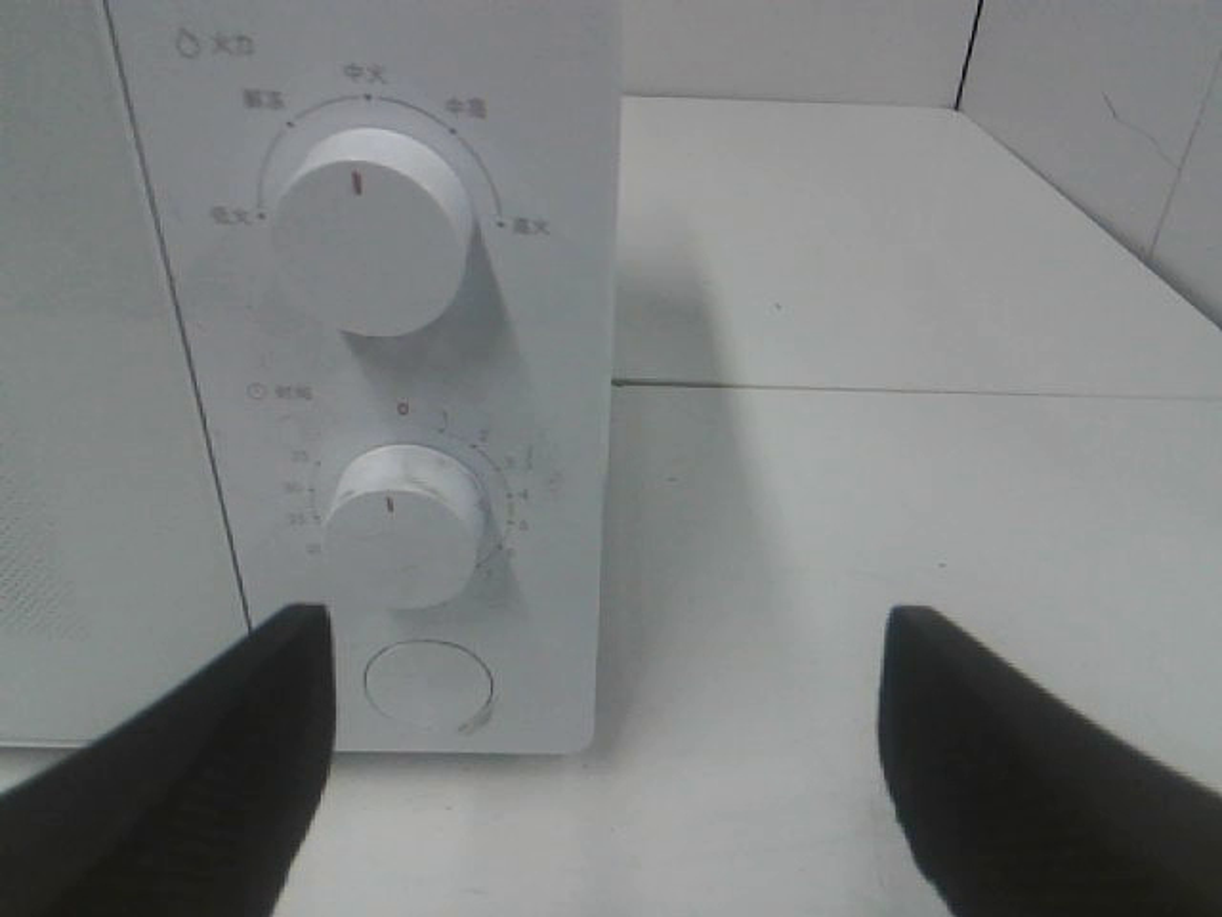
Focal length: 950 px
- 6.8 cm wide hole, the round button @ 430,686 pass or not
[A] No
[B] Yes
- B
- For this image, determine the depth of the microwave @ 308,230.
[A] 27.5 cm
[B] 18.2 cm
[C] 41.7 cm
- B
